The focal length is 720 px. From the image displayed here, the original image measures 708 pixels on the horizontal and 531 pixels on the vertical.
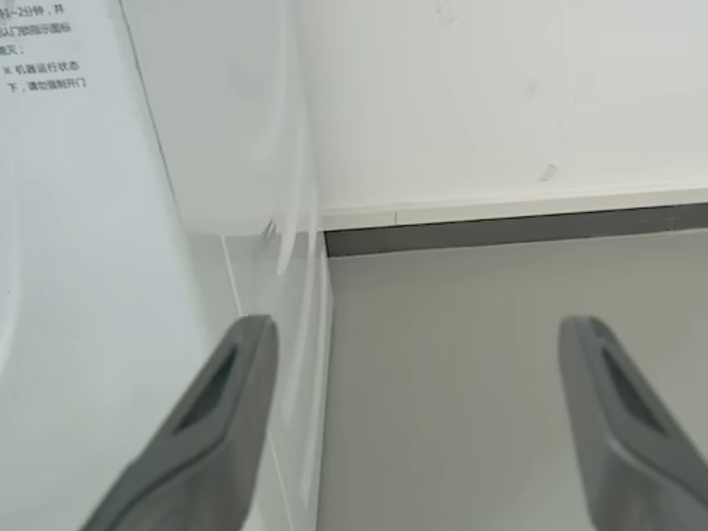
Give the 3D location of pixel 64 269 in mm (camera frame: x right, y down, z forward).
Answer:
(-129, 1, 328)

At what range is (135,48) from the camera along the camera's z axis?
278mm

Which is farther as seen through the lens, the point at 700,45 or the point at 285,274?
the point at 700,45

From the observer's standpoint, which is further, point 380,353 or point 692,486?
point 380,353

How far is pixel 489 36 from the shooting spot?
863mm

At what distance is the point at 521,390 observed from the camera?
774 mm

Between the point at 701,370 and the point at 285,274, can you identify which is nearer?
the point at 285,274

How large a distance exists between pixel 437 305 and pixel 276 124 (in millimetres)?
408

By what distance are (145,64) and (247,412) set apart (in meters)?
0.228

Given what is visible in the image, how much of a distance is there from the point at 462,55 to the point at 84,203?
66.1 cm

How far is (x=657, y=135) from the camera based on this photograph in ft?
2.998

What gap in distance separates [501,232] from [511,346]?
0.739ft

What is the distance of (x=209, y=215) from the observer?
0.364 metres

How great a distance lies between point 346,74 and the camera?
35.58 inches

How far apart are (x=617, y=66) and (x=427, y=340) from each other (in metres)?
0.411

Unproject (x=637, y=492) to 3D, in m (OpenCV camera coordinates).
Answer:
(0.033, 0.026, 0.080)

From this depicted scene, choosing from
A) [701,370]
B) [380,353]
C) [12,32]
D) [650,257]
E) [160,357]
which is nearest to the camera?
[12,32]

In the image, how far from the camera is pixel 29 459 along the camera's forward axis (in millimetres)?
401

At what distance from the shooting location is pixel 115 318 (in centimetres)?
34.4

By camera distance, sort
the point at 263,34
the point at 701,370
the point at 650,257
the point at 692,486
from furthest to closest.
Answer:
the point at 650,257 > the point at 701,370 > the point at 263,34 > the point at 692,486

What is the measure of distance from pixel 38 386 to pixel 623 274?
30.26 inches

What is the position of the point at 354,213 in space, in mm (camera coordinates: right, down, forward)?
(1, -74, 1007)

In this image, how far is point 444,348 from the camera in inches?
33.48
